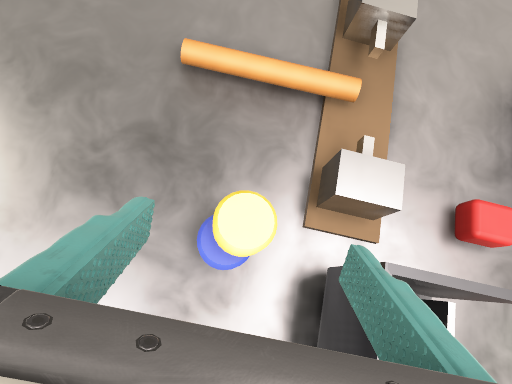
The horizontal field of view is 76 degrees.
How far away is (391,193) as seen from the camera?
0.33 meters

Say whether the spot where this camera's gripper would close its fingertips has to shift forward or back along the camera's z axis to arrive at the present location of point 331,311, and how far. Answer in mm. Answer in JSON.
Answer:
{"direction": "forward", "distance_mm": 140}

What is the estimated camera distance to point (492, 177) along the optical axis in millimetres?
436

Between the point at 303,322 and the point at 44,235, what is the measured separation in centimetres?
28.9

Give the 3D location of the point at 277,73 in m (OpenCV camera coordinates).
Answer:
(0.026, -0.142, 0.393)

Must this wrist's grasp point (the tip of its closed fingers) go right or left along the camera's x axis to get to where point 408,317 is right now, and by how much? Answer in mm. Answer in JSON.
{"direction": "right", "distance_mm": 59}

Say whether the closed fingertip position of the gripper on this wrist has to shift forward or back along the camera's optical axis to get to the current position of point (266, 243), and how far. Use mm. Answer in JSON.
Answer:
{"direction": "forward", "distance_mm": 102}

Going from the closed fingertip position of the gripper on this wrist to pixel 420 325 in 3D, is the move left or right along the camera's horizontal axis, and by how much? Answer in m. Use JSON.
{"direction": "right", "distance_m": 0.061}

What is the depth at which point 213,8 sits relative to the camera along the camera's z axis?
1.454ft

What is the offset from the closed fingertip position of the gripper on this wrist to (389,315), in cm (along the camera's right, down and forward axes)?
(5.6, 2.1, -5.4)

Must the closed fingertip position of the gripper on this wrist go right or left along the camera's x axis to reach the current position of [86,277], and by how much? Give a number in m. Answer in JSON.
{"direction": "left", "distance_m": 0.051}

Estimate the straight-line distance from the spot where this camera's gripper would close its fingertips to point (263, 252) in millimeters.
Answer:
190

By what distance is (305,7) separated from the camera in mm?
465

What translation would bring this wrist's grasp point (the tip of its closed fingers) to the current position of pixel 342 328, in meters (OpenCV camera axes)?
(0.080, 0.093, 0.107)

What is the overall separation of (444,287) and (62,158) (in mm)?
395

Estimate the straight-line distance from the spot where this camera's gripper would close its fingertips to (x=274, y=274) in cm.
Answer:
19.3

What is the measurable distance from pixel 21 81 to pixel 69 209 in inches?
6.55

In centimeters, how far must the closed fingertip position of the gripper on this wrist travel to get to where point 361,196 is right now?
18.1

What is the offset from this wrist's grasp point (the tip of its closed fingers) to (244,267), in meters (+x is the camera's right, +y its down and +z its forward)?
(-0.009, 0.056, 0.178)

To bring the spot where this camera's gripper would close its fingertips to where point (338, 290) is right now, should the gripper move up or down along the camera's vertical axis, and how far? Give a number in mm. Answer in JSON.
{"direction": "down", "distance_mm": 68}
